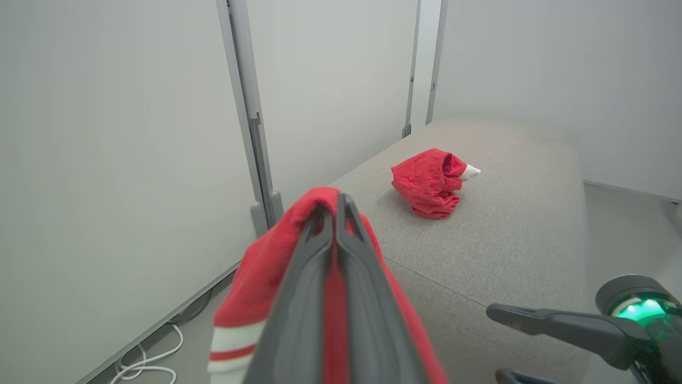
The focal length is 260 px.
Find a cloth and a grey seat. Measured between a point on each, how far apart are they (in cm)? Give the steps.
Cloth: pixel (429, 175), depth ~ 45.0 cm
Grey seat: pixel (498, 254), depth ~ 40.9 cm
Gap across the image ~ 16.0 cm
Depth gap = 45.0 - 40.9 = 4.1 cm
Straight-line distance = sqrt(gap across the image**2 + depth gap**2) = sqrt(16.0**2 + 4.1**2) = 16.5 cm
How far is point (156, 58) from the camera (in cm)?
49.0
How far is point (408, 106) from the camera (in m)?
1.543
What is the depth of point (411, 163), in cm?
49.4
